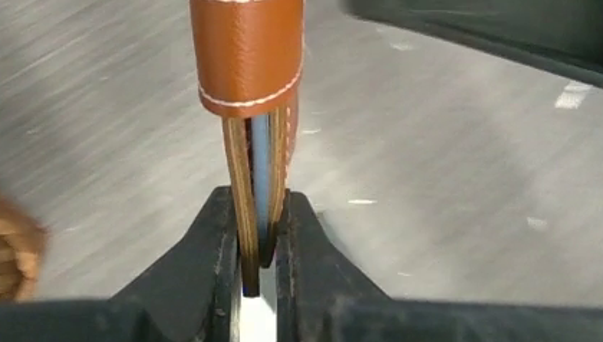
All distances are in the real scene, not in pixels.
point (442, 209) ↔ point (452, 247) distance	2.5 centimeters.
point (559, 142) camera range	42.2 centimeters.
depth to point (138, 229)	32.4 centimeters.
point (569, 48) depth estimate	16.8 centimeters.
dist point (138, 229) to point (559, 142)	27.9 centimeters.
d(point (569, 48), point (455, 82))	22.7 centimeters.
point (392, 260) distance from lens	37.8 centimeters.
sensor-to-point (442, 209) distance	39.0 centimeters.
